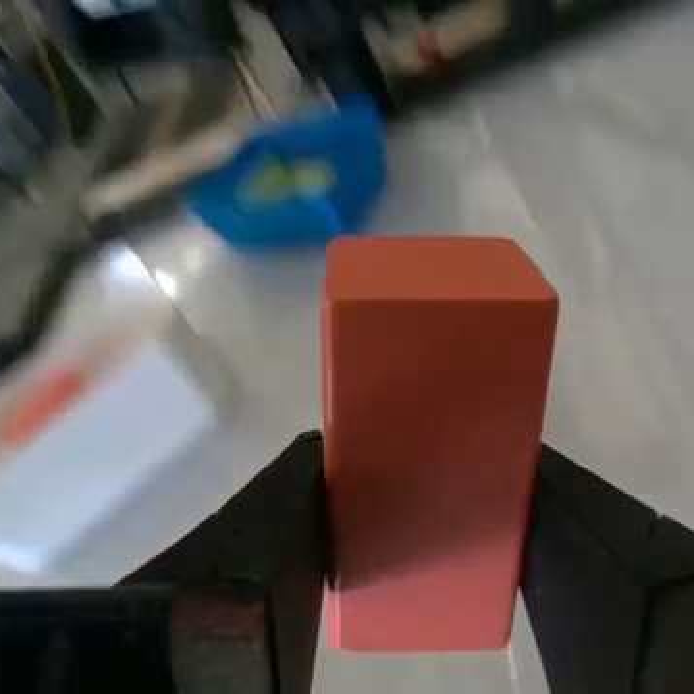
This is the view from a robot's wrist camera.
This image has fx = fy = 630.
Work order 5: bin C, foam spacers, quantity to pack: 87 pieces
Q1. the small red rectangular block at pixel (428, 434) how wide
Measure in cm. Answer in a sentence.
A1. The true width of the small red rectangular block at pixel (428, 434) is 2.9cm.

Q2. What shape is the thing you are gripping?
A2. It is a rectangular block with slightly rounded edges.

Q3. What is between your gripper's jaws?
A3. A reddish block

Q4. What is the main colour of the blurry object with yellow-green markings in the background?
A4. Blue

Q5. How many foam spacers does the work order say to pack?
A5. The work order says to pack 87 pieces.

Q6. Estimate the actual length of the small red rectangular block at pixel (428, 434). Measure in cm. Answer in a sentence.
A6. Judging from the image, the small red rectangular block at pixel (428, 434) is about 6.4cm long.

